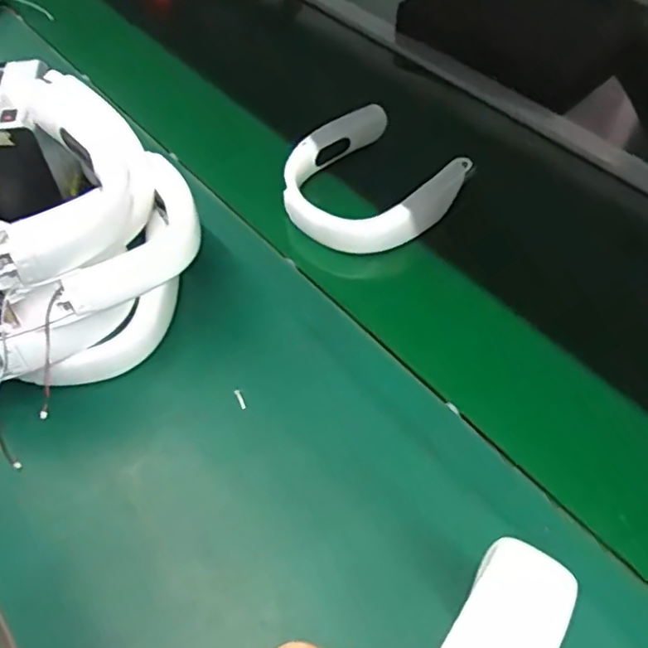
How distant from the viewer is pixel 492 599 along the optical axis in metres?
0.30

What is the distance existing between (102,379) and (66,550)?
0.16 metres

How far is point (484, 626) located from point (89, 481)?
0.42 metres

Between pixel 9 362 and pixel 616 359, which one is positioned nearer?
pixel 9 362

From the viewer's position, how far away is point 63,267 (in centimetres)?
51.8

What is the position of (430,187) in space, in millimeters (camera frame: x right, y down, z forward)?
(124, -158, 732)

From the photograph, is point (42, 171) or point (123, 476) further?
point (42, 171)

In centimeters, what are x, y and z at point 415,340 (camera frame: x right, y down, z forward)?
(10.9, 2.0, 75.3)

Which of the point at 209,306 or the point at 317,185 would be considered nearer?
the point at 209,306

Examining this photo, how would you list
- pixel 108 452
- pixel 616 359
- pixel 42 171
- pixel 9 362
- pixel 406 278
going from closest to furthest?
pixel 9 362 → pixel 108 452 → pixel 42 171 → pixel 406 278 → pixel 616 359

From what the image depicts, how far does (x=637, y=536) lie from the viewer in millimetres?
603

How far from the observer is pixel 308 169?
790 millimetres

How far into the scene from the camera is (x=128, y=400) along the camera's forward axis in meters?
0.61

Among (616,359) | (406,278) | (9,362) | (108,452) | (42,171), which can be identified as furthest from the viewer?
(616,359)

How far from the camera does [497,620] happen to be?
0.956 feet

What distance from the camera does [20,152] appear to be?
0.64 m

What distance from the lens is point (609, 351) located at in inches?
33.01

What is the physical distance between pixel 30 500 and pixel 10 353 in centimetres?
14.3

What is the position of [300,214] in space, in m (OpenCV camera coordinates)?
(-0.027, -0.124, 0.710)

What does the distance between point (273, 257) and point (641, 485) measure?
441 mm

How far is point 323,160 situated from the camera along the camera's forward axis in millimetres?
802

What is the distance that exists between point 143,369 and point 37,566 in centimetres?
19.8

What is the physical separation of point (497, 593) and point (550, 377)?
40.6 centimetres
